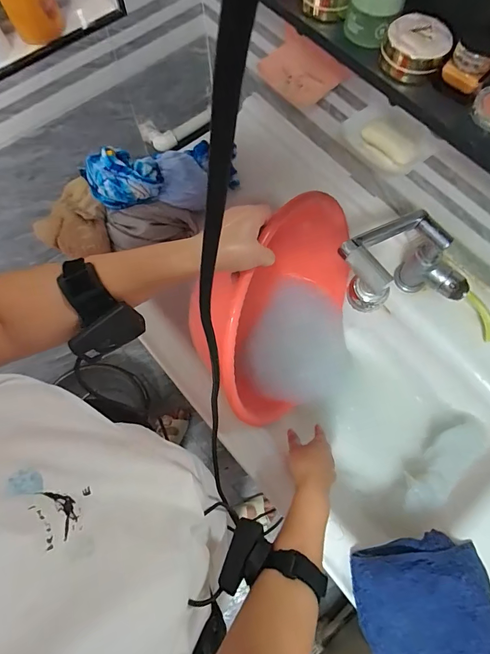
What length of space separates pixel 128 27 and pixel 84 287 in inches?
25.89

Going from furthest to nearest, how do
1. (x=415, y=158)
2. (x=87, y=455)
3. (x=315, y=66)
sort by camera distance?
(x=315, y=66) > (x=415, y=158) > (x=87, y=455)

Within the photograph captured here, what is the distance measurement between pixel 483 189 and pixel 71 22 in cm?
81.2

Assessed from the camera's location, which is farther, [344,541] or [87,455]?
[344,541]

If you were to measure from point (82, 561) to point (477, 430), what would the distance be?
0.616m

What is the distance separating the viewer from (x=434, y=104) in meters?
0.426

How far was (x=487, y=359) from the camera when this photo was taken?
626 mm

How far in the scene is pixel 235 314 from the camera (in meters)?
0.434

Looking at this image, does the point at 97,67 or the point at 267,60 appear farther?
the point at 97,67

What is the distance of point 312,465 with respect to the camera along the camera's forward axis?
0.469m

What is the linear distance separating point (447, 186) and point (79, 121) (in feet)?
2.372

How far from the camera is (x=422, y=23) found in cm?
42.9

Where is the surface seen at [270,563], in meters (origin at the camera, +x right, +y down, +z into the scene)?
(0.027, 0.246, 0.371)

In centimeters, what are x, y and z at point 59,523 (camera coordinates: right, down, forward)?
(-11.7, 12.6, 23.3)

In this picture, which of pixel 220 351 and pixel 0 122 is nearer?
pixel 220 351

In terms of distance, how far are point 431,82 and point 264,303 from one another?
16.36 inches

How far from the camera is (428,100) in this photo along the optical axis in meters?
0.428

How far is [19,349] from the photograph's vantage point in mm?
368

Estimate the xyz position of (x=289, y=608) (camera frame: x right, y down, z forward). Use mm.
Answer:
(42, 260, 327)

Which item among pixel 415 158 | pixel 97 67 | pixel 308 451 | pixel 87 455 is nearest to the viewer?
pixel 87 455

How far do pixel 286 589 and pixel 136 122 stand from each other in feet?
3.055

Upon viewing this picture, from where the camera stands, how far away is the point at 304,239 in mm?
639

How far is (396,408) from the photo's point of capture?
707 mm
